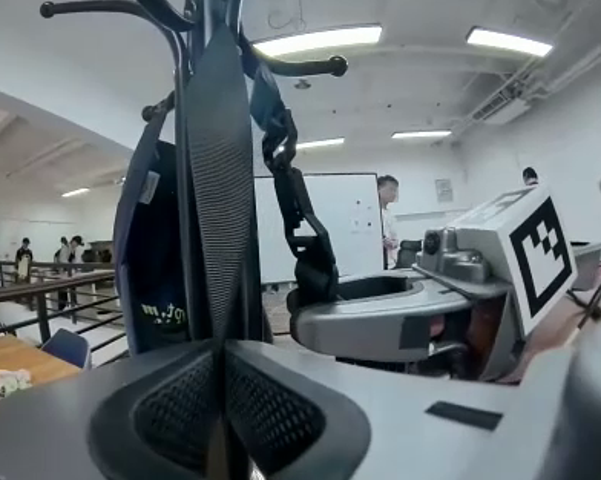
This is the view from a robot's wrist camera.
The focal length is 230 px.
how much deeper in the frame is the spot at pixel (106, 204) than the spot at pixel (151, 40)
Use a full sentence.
Behind the spot at pixel (151, 40), at a greater camera distance, sits the spot at pixel (106, 204), by 7.3 ft.

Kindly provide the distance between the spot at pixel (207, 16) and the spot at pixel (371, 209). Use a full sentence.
The real-world distance between the spot at pixel (207, 16) and the spot at pixel (371, 209) is approximately 5.8 ft.

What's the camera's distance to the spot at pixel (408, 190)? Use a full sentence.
Looking through the camera, the spot at pixel (408, 190) is about 16.2 ft away.

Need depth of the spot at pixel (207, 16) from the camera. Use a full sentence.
The spot at pixel (207, 16) sits 0.4 ft from the camera.

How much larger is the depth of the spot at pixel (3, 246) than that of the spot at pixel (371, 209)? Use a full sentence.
Behind the spot at pixel (371, 209), at a greater camera distance, sits the spot at pixel (3, 246), by 1.0 ft.

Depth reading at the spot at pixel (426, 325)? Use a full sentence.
The spot at pixel (426, 325) sits 0.4 ft from the camera.

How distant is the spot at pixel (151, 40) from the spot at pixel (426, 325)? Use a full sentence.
The spot at pixel (426, 325) and the spot at pixel (151, 40) sit about 10.5 ft from each other.

